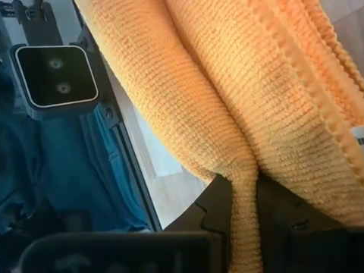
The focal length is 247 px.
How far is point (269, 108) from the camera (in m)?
0.079
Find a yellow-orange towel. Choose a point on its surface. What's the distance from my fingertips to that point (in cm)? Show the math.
Where the fingertips would meet: pixel (237, 180), depth: about 10.9 cm
Yellow-orange towel: pixel (243, 190), depth: about 8.7 cm
Ahead = object depth - fingertip depth = 8.7 - 10.9 = -2.2 cm
Right of the fingertips: about 0.0 cm
Down from the fingertips: about 0.0 cm
Total distance = sqrt(ahead^2 + right^2 + down^2) = sqrt((-2.2)^2 + 0.0^2 + 0.0^2) = 2.2 cm
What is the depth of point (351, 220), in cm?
7.1
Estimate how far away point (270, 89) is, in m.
0.077
